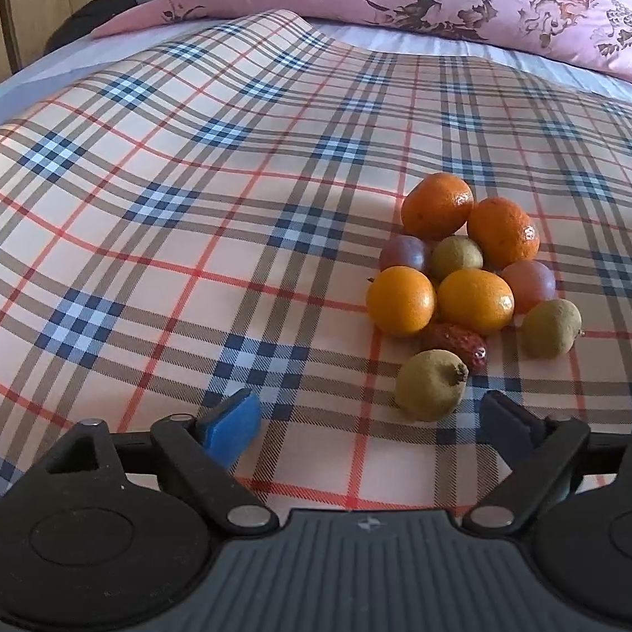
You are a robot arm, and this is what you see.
Question: If x were measured rightward from the left edge, which of the red date and the image centre would have the higher x, the centre or the object?
Answer: the object

Question: Someone sees this photo reflected in a mirror. Which half, left or right, should they look at to find the red date?
Answer: left

